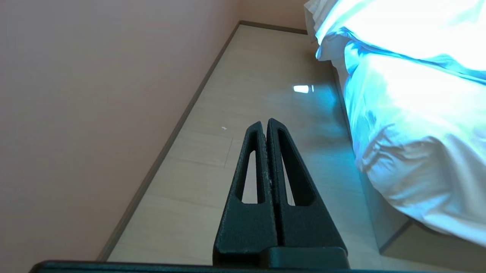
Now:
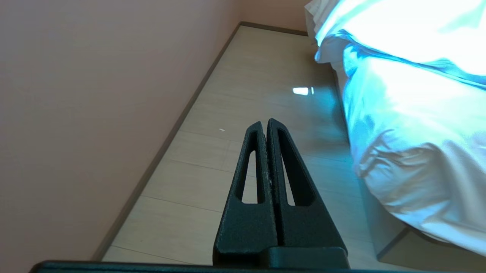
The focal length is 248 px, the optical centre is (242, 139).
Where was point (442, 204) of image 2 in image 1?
[443, 196]
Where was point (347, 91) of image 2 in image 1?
[348, 88]
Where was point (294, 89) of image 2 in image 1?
[294, 87]
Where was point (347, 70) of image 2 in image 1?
[348, 67]
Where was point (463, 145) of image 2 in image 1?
[463, 138]
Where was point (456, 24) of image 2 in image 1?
[456, 20]
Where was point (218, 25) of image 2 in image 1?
[218, 24]
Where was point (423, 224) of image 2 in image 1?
[425, 217]
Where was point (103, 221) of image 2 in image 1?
[110, 219]
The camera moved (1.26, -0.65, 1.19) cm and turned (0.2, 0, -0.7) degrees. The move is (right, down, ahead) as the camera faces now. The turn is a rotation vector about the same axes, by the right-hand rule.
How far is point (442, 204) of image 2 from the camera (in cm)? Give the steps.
Same point in image 1: (443, 196)
Lens distortion: small
Corrected for the turn = (443, 196) rotated by (-0.2, 0, 0.7) degrees = (442, 199)
Disparity in y = 199 - 204 = -5 px, too small to triangulate
Depth by eye ≈ 54.2 cm
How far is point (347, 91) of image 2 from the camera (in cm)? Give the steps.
Same point in image 1: (348, 88)
Lens distortion: small
Corrected for the turn = (348, 88) rotated by (-0.2, 0, 0.7) degrees = (349, 90)
Disparity in x = 349 - 347 = 2 px, too small to triangulate
Depth by eye ≈ 89.2 cm
